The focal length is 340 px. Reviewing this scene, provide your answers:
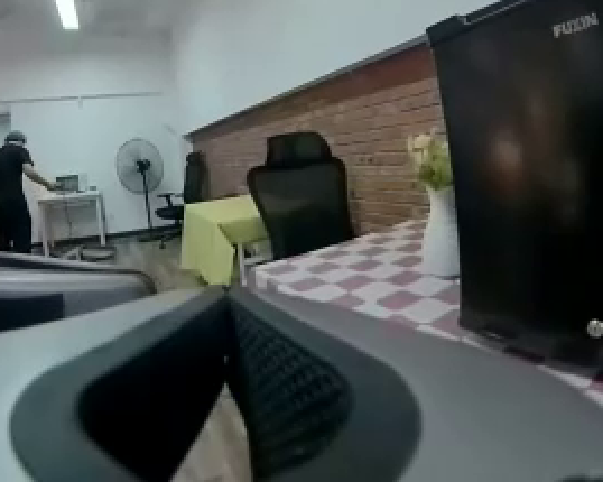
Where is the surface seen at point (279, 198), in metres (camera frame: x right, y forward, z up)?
(-0.103, 1.609, 0.196)

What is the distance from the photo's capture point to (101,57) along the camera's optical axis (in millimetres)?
3833

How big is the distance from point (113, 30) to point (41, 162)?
2.262 metres

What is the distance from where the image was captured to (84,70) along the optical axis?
3.764 m

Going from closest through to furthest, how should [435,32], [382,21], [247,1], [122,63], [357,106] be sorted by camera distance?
[435,32], [382,21], [357,106], [247,1], [122,63]

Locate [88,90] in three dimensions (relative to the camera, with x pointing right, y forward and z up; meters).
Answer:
(-3.040, 3.872, 1.996)

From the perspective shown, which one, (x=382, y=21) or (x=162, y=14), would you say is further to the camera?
(x=162, y=14)

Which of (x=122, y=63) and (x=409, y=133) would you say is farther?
(x=122, y=63)

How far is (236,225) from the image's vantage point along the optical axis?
67.48 inches

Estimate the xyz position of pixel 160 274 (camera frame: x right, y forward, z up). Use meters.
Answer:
(-1.325, 3.173, -0.375)

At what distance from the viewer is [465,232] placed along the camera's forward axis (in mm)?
520

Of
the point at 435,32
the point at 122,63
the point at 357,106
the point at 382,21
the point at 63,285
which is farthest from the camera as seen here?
the point at 122,63

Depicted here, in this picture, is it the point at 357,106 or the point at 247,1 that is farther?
the point at 247,1

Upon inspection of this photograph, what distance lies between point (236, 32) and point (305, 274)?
2314mm

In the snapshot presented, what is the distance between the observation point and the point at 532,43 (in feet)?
1.097

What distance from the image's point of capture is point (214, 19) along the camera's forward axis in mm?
2675

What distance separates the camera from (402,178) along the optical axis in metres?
1.583

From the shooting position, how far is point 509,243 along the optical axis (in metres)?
0.463

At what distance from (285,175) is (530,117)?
1.302 m

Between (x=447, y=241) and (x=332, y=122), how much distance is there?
130.7 centimetres

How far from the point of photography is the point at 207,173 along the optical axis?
432.9 cm

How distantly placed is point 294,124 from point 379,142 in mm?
804

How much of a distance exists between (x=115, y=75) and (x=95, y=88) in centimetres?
36.8
